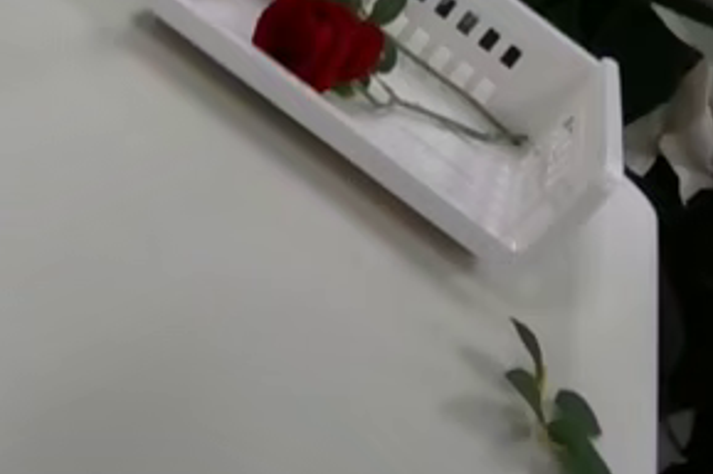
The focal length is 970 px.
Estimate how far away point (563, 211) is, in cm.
66.3
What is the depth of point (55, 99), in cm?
56.7
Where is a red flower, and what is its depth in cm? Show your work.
Location: (321, 43)
Endpoints: (268, 8), (370, 73)
Size in the image = √((370 - 268)² + (73 - 8)²) = 121 px
Real size ≈ 8.8 cm
Depth = focal length · real size / size in the image = 970 · 8.8 / 121 = 70.5 cm
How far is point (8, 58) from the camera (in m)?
0.574
